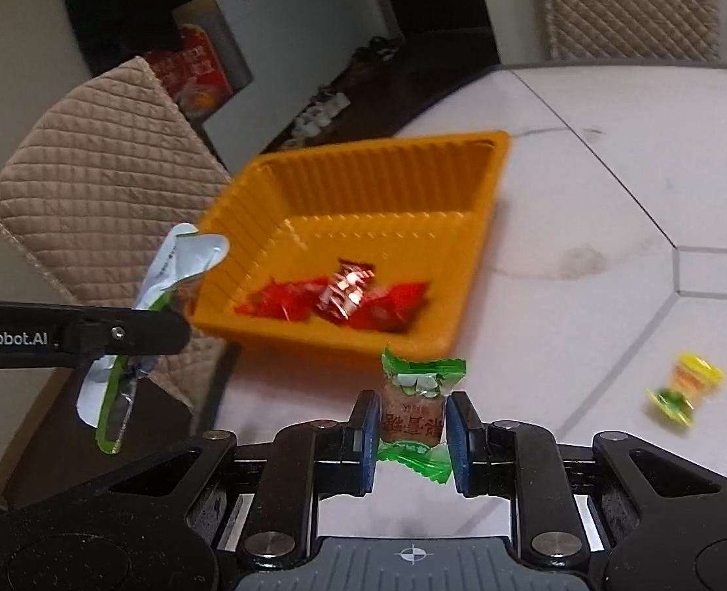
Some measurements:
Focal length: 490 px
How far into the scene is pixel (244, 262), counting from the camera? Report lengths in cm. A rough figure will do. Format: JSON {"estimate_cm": 46}
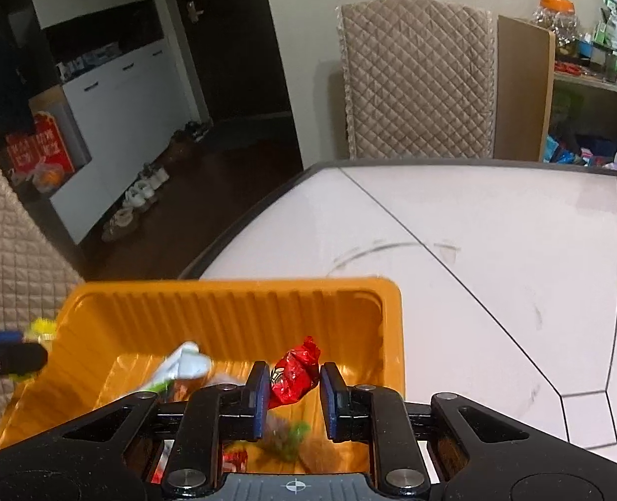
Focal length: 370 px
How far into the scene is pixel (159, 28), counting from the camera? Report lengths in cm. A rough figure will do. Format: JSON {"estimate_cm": 237}
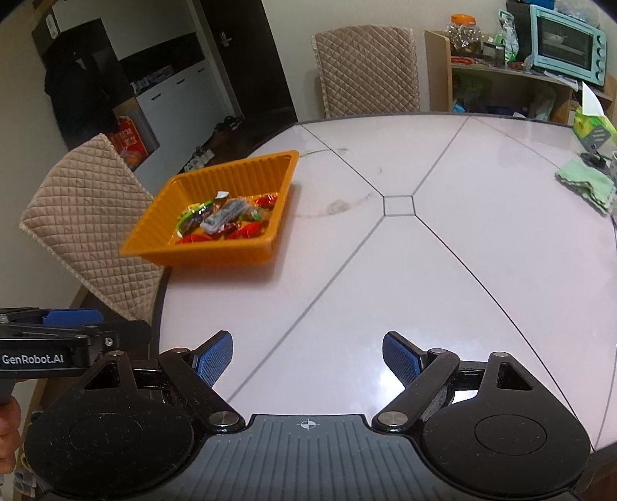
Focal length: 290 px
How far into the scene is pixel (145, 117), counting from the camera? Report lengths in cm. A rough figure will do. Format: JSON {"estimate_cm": 178}
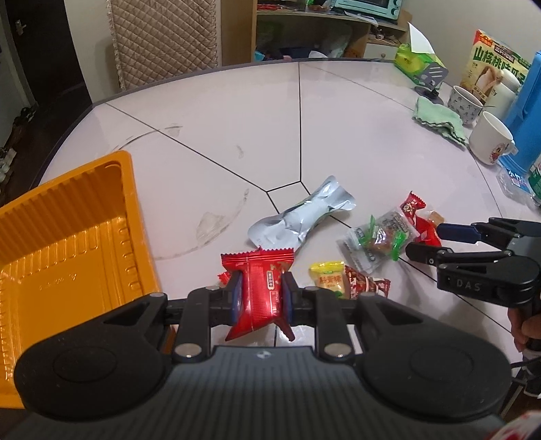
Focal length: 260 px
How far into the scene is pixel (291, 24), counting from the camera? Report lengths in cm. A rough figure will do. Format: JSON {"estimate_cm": 110}
